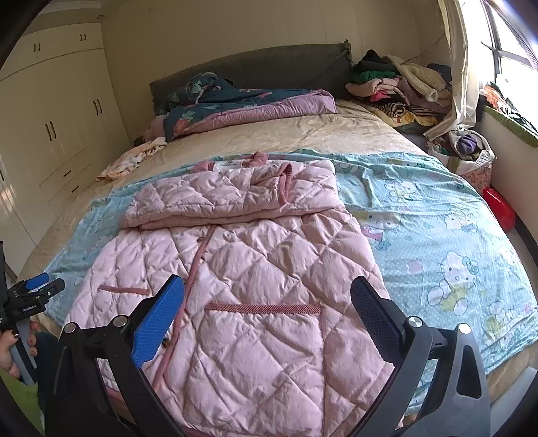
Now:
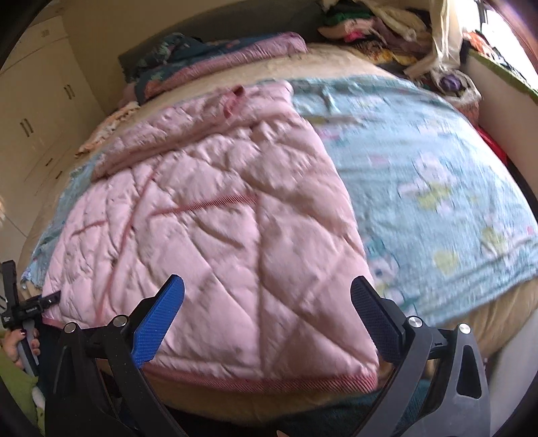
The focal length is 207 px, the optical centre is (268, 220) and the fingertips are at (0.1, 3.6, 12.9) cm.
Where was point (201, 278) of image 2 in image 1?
[275, 378]
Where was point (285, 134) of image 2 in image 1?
[340, 237]
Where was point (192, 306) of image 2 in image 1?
[268, 399]
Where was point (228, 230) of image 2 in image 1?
[299, 339]
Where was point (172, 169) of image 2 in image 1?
[226, 254]
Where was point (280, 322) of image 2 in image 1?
[342, 409]
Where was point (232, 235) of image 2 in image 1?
[303, 344]
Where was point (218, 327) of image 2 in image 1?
[294, 416]
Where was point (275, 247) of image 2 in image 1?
[339, 356]
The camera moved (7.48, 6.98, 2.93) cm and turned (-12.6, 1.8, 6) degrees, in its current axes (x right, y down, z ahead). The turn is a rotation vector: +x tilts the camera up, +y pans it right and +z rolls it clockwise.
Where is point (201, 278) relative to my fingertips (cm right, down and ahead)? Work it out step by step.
In image 1: (275, 378)
Lens distortion: too large to triangulate
Estimated depth: about 16.8 cm
Right of the camera: about -5.8 cm
Down from the camera: about 5.0 cm
From the fingertips = (right, down, depth) - fingertips = (-5.8, 5.0, 16.8) - (0.1, 3.6, 12.9) = (-5.9, 1.4, 3.9) cm
Would the fingertips close on that exact spot? no
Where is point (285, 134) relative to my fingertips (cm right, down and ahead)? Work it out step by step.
In image 1: (340, 237)
Lens distortion: too large to triangulate
Estimated depth: about 27.1 cm
Right of the camera: about 2.5 cm
Down from the camera: about -12.0 cm
From the fingertips = (right, down, depth) - fingertips = (2.5, -12.0, 27.1) - (0.1, 3.6, 12.9) = (2.4, -15.6, 14.2) cm
Would the fingertips close on that exact spot? no
